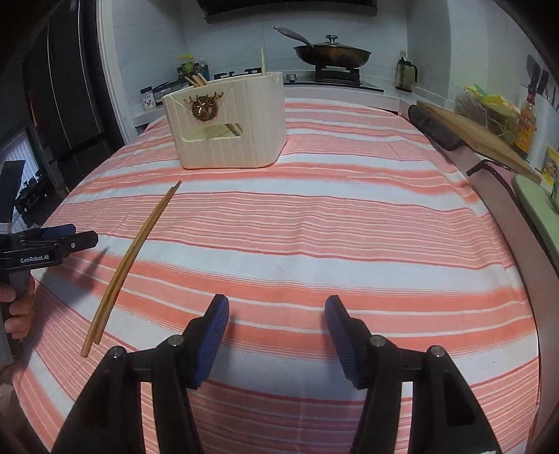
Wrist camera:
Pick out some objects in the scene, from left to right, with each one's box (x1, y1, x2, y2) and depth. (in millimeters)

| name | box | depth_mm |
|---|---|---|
| white basket | [163, 73, 286, 169] | 237 |
| gas stove | [284, 66, 384, 93] | 634 |

